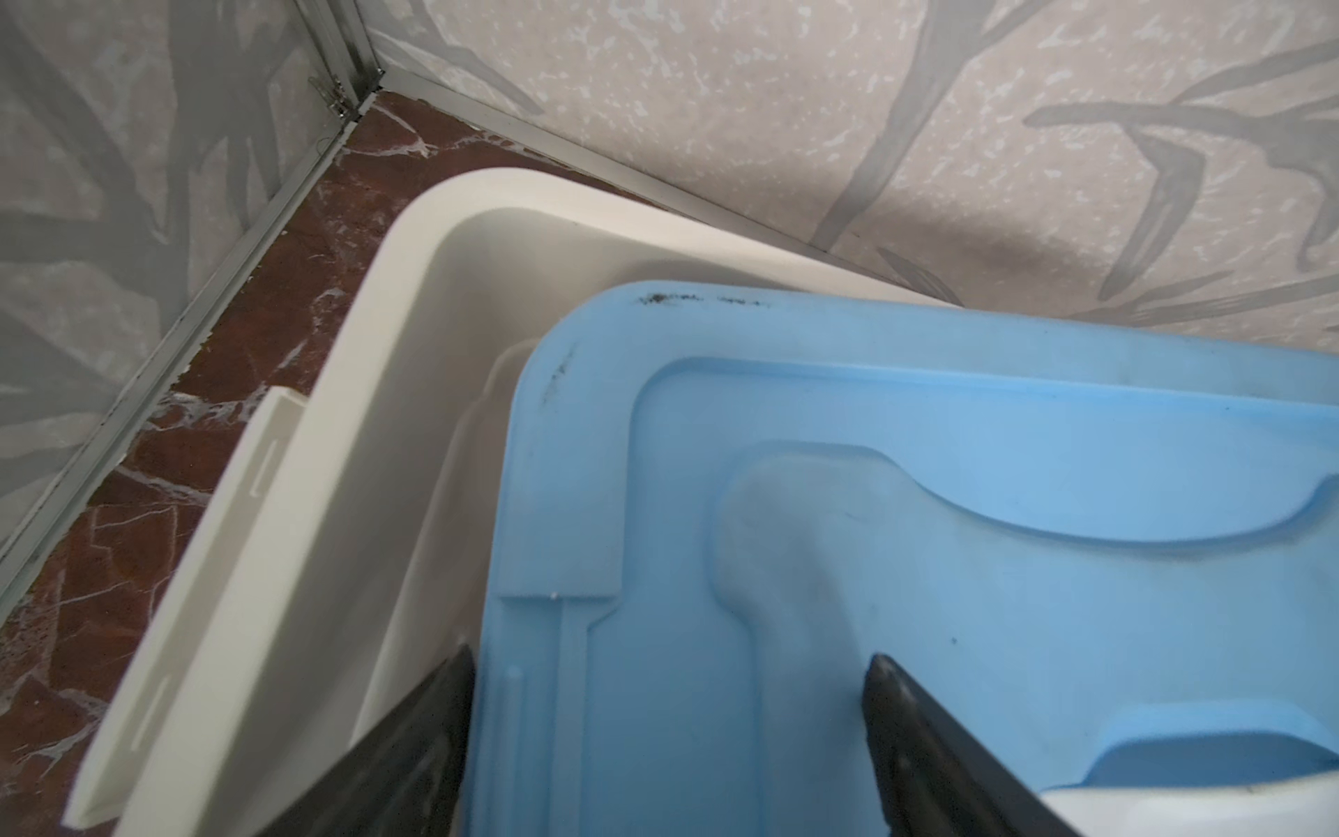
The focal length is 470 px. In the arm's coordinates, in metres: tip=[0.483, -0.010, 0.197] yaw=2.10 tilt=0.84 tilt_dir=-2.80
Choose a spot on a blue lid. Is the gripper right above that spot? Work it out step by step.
Blue lid: at (802, 483)
Going straight down, the gripper lands at: (663, 688)
Gap right in the picture ≈ 0.032 m
Gap up in the picture ≈ 0.038 m
Picture right, in the arm's axes = (cos(yaw), sin(yaw)) = (cos(2.10), sin(2.10)) = (-0.505, 0.863)
Picture up, in the arm's axes = (-sin(yaw), cos(yaw)) = (-0.863, -0.505)
Move = gap right * picture right + gap up * picture up = 0.032 * (-0.505, 0.863) + 0.038 * (-0.863, -0.505) = (-0.049, 0.008) m
New position = tip + move = (0.483, -0.010) + (-0.049, 0.008) = (0.434, -0.002) m
Length of the move = sqrt((-0.049)^2 + 0.008^2) = 0.050 m
Lined up (within 0.02 m)? 0.050 >= 0.02, so no
